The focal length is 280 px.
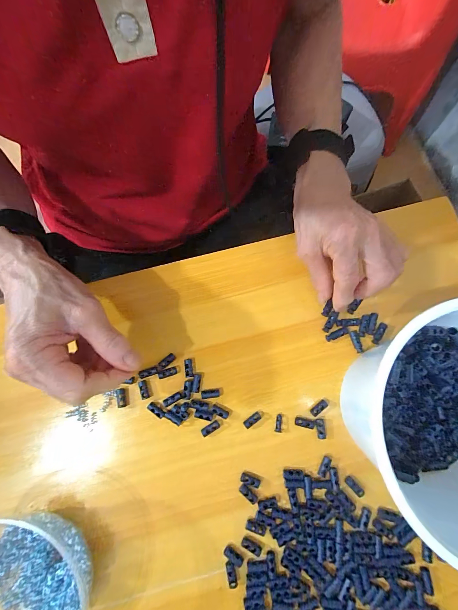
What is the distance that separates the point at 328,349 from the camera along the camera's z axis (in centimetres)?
29.3

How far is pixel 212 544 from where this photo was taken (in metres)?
0.255

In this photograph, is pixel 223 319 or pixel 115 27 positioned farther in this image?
pixel 223 319

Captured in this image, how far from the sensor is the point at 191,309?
304 millimetres

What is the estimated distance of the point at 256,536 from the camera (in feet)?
0.834

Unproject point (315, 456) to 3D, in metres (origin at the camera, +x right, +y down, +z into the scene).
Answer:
(0.083, 0.146, 0.271)

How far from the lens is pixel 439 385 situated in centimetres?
24.2

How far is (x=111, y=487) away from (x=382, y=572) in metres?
0.258

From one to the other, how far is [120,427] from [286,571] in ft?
0.651

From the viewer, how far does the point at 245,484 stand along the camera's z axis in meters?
0.264

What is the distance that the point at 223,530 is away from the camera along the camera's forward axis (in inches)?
10.14

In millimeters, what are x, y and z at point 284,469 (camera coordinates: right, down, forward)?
(53, 158, 269)

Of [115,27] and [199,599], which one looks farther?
[199,599]

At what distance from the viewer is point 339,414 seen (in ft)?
0.914

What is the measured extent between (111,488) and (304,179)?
355 millimetres

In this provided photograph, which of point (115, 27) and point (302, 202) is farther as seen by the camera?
point (302, 202)

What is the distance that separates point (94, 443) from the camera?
10.87 inches

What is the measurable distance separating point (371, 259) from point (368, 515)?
23.5 centimetres

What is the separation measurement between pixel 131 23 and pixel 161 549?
40.2cm

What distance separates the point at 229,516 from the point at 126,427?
12.9 cm

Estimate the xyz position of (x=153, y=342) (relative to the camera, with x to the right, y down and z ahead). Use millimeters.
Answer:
(-78, 38, 288)
